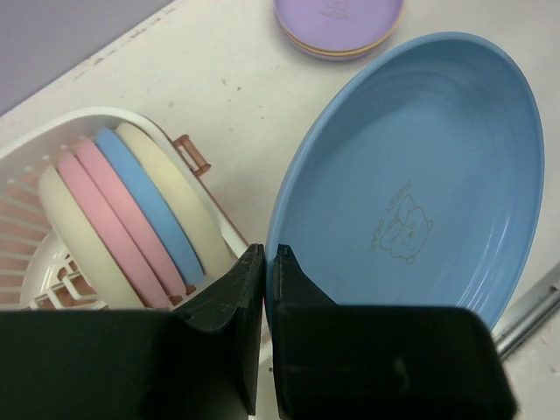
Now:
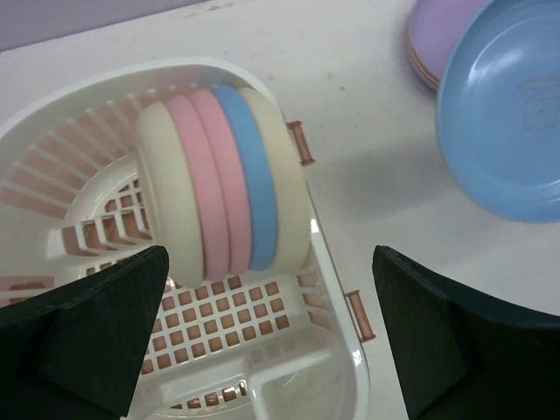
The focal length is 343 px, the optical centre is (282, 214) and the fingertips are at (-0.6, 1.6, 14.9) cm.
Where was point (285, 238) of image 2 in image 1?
[204, 250]
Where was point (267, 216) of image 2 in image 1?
[176, 238]
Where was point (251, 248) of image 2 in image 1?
[178, 270]
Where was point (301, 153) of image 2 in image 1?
[197, 163]
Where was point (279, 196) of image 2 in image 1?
[179, 212]
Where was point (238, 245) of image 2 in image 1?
[163, 270]
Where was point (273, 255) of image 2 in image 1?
[202, 268]
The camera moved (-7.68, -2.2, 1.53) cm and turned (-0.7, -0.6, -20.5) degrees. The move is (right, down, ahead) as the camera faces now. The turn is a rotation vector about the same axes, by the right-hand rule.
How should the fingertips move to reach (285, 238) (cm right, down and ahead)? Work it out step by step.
Match in image 1: (204, 250)
Lens distortion: small
Without the rotation = (204, 250) rotated by (0.7, 0.6, 20.5) degrees = (201, 217)
Shift in x = 201 - 285 = -84 px
Pixels from centre = 201 - 282 = -81 px
Depth = (focal length * move right - pixels from centre * move ahead) / shift = (343 * (-7.68) - (-81) * 1.53) / (-84) = (-2634.24 - (-123.93)) / (-84) = -2510.31 / (-84) = 29.9 cm
Right of the camera = (x - centre x) * depth / focal length = (285 - 282) * 29.9 / 343 = 0.3 cm
Down from the camera = (y - centre y) * depth / focal length = (238 - 214) * 29.9 / 343 = 2.1 cm
Offset = (right, down, depth) - fingertips = (0.3, 2.1, 29.9) - (-0.6, 1.6, 14.9) = (0.9, 0.5, 15.0) cm
Between the fingers? no
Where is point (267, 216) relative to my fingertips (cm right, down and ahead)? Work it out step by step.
Match in image 1: (176, 238)
Lens distortion: small
Without the rotation = (176, 238) rotated by (0.7, 0.6, 20.5) degrees = (179, 196)
Shift in x = 179 - 267 = -88 px
Pixels from centre = 179 - 282 = -103 px
Depth = (focal length * move right - pixels from centre * move ahead) / shift = (343 * (-7.68) - (-103) * 1.53) / (-88) = (-2634.24 - (-157.59)) / (-88) = -2476.65 / (-88) = 28.1 cm
Right of the camera = (x - centre x) * depth / focal length = (267 - 282) * 28.1 / 343 = -1.2 cm
Down from the camera = (y - centre y) * depth / focal length = (216 - 214) * 28.1 / 343 = 0.2 cm
Offset = (right, down, depth) - fingertips = (-1.2, 0.2, 28.1) - (-0.6, 1.6, 14.9) = (-0.6, -1.4, 13.2) cm
Between the fingers? no
